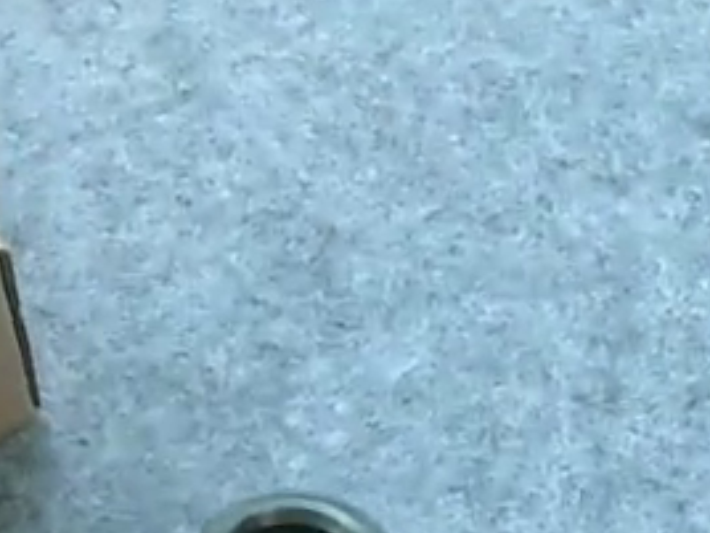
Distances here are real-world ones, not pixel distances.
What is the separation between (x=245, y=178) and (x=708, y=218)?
4.06 inches

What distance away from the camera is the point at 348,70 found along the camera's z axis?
0.920ft

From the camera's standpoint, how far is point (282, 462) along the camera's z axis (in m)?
0.219

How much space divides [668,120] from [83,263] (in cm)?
13.9

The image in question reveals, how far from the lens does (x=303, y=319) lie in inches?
9.39

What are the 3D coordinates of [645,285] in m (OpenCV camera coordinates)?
(0.062, 0.004, 0.255)

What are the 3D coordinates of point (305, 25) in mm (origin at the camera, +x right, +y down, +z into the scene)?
(-12, -57, 287)

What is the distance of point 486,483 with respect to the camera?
0.728ft

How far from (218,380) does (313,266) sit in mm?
34

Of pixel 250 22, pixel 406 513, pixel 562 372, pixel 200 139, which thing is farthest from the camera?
pixel 250 22

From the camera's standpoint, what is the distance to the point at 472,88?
0.925 ft

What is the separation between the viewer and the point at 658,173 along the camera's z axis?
0.897 feet

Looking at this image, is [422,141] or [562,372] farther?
[422,141]

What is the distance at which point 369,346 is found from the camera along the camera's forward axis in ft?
0.776

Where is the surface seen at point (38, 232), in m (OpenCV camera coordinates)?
(-0.064, -0.007, 0.243)

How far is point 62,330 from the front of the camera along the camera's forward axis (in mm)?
230

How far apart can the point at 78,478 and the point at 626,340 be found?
11.3 cm

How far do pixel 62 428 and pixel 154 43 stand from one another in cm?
10.0

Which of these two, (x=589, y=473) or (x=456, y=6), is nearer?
(x=589, y=473)

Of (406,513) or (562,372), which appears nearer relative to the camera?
(406,513)

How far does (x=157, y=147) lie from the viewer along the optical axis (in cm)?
26.0

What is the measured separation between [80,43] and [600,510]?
154mm

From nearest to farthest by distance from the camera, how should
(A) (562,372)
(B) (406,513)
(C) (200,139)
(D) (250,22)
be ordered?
1. (B) (406,513)
2. (A) (562,372)
3. (C) (200,139)
4. (D) (250,22)
